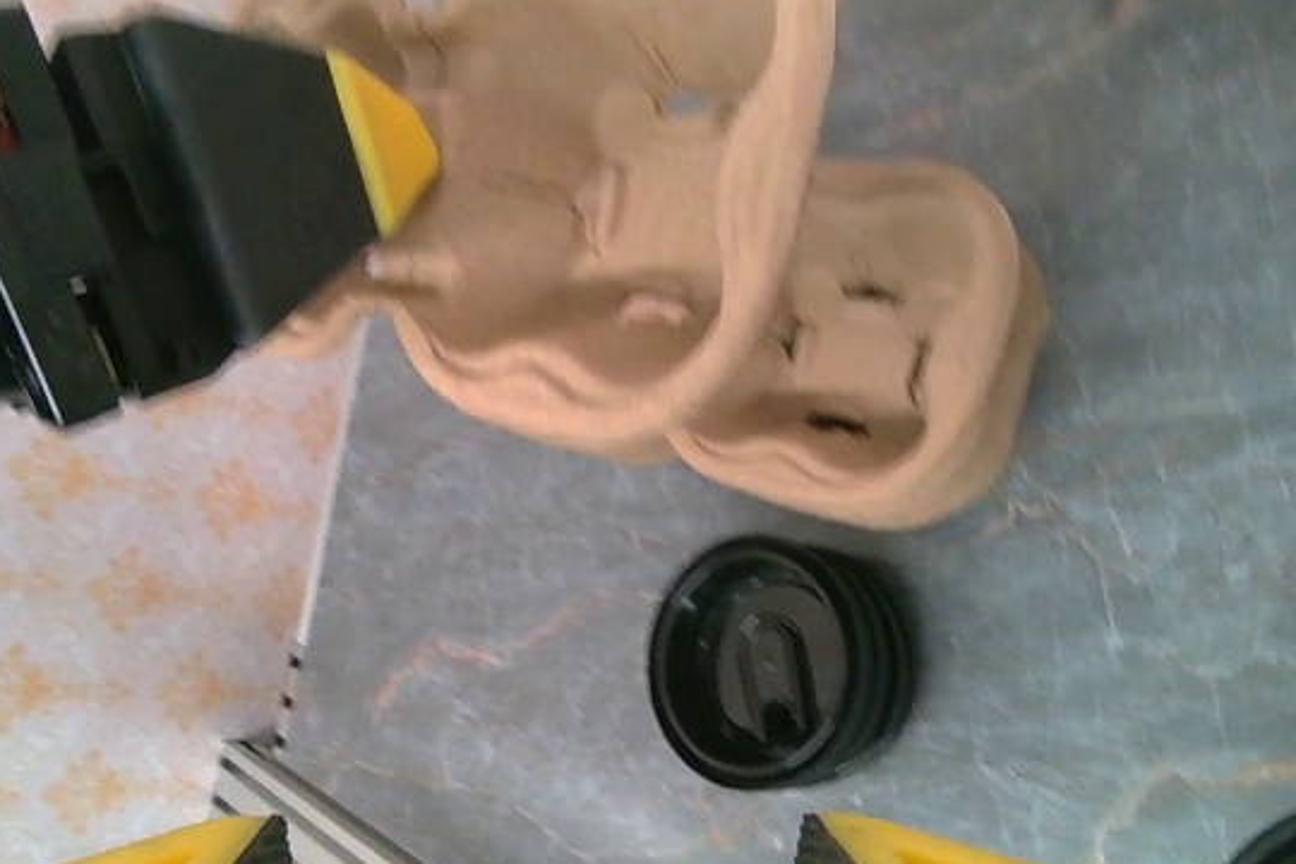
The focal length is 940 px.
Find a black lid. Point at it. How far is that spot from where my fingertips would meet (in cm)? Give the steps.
Where the fingertips would meet: pixel (541, 856), depth ≈ 9.3 cm
Black lid: pixel (781, 642), depth ≈ 34.0 cm
Forward = object depth - fingertip depth = 34.0 - 9.3 = 24.7 cm
Right of the fingertips ≈ 8.8 cm
Down from the fingertips ≈ 1.5 cm
Straight-line distance = sqrt(forward^2 + right^2 + down^2) = sqrt(24.7^2 + 8.8^2 + 1.5^2) = 26.3 cm
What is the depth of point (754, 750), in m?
0.331
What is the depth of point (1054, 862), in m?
0.303
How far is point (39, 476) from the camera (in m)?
0.596
